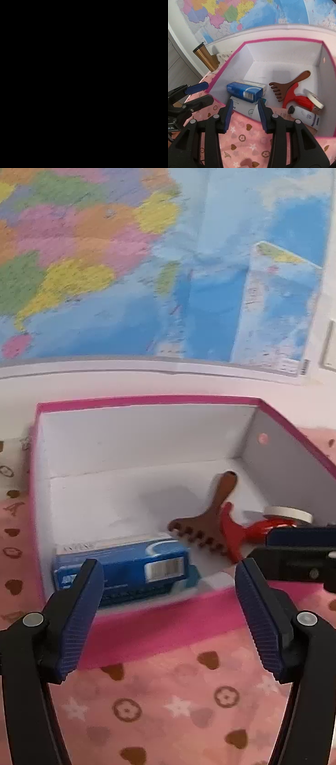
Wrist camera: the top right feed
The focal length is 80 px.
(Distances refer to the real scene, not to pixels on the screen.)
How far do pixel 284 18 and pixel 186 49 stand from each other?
135.0 cm

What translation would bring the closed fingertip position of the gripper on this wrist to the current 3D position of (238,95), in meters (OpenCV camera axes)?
(-0.030, 0.003, 0.099)

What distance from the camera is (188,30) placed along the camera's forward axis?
17.04 inches

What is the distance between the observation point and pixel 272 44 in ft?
0.795

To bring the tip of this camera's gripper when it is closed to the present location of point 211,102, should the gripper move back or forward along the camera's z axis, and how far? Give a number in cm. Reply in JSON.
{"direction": "back", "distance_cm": 1.8}

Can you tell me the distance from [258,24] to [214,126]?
1.045 feet

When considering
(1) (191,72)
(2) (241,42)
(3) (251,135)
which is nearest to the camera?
(3) (251,135)

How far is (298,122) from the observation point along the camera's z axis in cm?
6.7

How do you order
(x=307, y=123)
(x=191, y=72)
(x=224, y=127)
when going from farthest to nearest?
(x=191, y=72)
(x=307, y=123)
(x=224, y=127)

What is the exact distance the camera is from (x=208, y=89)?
0.620 ft

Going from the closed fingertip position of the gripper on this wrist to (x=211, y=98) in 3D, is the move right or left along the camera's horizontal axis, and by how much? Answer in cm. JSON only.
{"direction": "left", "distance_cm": 5.2}

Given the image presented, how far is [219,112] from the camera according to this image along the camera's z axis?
0.273ft

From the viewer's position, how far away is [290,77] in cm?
23.8

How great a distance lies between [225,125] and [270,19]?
30.4 centimetres

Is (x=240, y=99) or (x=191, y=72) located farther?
(x=191, y=72)

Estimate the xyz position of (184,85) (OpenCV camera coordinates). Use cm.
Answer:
(-16.4, 0.6, 14.2)

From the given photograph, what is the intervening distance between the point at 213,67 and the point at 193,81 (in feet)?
3.580

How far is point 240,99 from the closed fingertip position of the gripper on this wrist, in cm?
10.4

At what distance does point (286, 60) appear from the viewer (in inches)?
10.70

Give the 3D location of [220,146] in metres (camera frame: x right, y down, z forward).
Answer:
(-0.088, 0.190, 0.169)

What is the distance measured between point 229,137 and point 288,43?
339 millimetres

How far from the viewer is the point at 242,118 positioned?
0.715 ft

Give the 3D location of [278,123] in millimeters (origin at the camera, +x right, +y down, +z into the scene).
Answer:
(27, 39, 68)

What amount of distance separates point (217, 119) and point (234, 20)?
0.360 m

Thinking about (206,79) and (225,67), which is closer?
(225,67)

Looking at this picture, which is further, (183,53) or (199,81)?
(199,81)

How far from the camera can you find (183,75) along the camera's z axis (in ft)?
3.237
